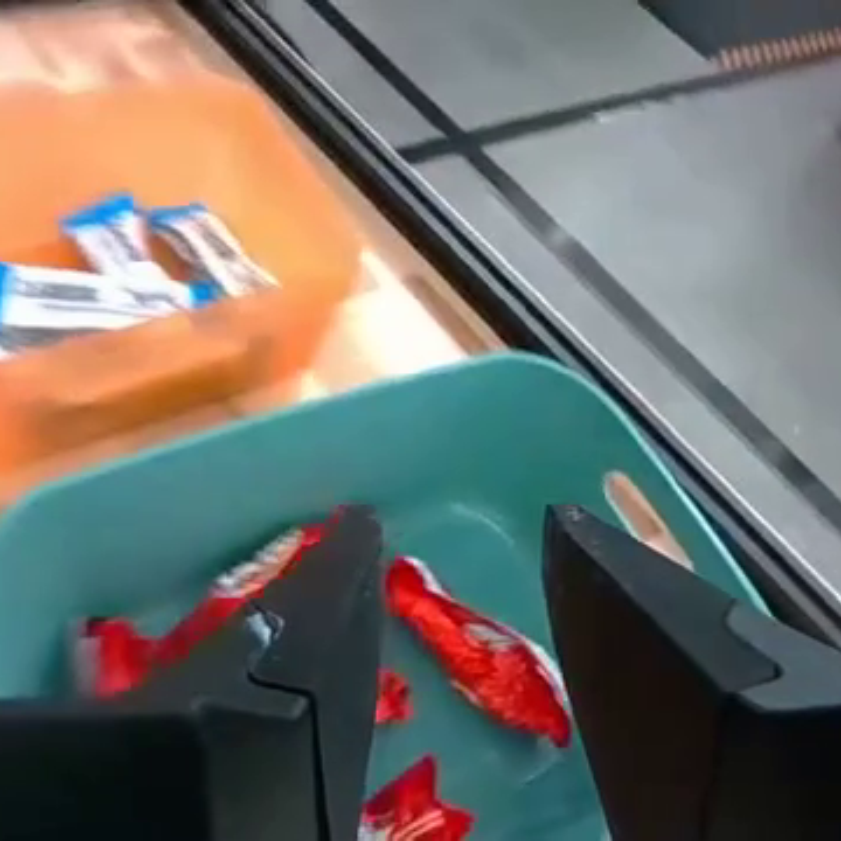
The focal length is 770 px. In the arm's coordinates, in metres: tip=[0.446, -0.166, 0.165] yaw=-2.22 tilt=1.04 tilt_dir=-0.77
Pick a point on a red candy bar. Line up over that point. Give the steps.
Red candy bar: at (503, 673)
Spot straight below the gripper: (335, 803)
Gap right in the picture: about 0.052 m
Gap up in the picture: about 0.038 m
Picture right, in the arm's axes = (cos(yaw), sin(yaw)) = (cos(-2.22), sin(-2.22)) = (-0.605, -0.797)
Picture up, in the arm's axes = (-sin(yaw), cos(yaw)) = (0.797, -0.605)
Move = gap right * picture right + gap up * picture up = 0.052 * (-0.605, -0.797) + 0.038 * (0.797, -0.605) = (-0.001, -0.064) m
Goal = tip + move = (0.446, -0.166) + (-0.001, -0.064) = (0.445, -0.230) m
Length of the move = sqrt((-0.001)^2 + (-0.064)^2) = 0.064 m
Lined up to begin with (within 0.02 m)? 0.064 >= 0.02, so no
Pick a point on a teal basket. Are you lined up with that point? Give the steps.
Teal basket: at (484, 440)
Spot straight below the gripper: (335, 803)
Gap right in the picture: about 0.043 m
Gap up in the picture: about 0.117 m
Picture right, in the arm's axes = (cos(yaw), sin(yaw)) = (cos(-2.22), sin(-2.22)) = (-0.605, -0.797)
Picture up, in the arm's axes = (-sin(yaw), cos(yaw)) = (0.797, -0.605)
Move = gap right * picture right + gap up * picture up = 0.043 * (-0.605, -0.797) + 0.117 * (0.797, -0.605) = (0.067, -0.105) m
Goal = tip + move = (0.446, -0.166) + (0.067, -0.105) = (0.513, -0.271) m
Length of the move = sqrt(0.067^2 + (-0.105)^2) = 0.125 m
Lined up (within 0.02 m)? 0.125 >= 0.02, so no
